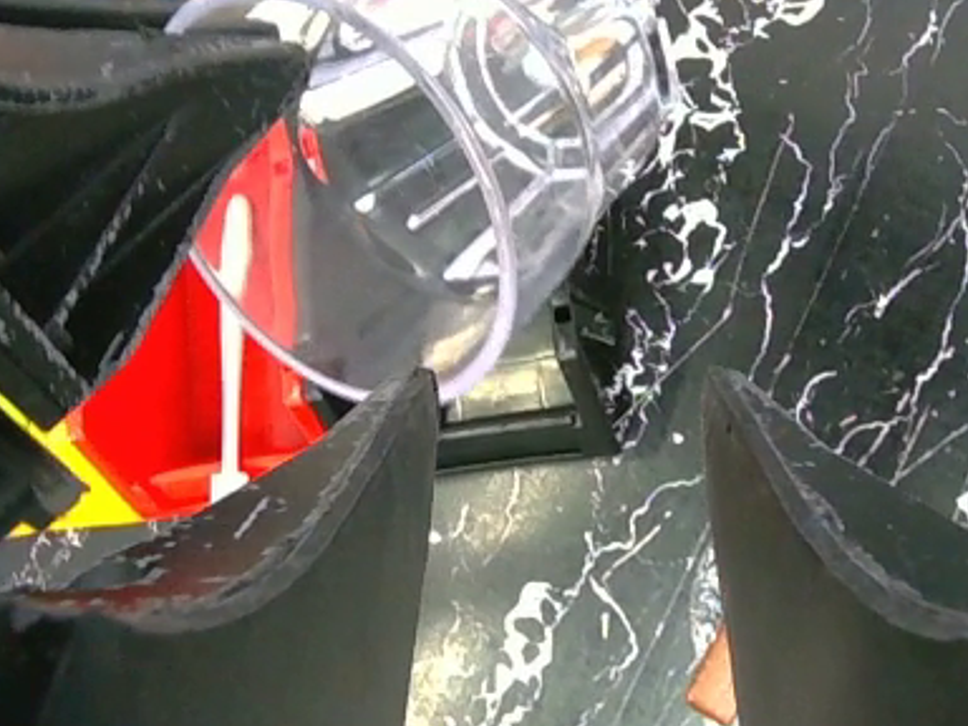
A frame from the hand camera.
Input: After a 1.6 inches push forward along its pointing axis, is the end effector still shy of the toothbrush? (yes/no)
Output: Yes.
Input: which way to nudge the arm for the toothbrush, left or right
Output: Left.
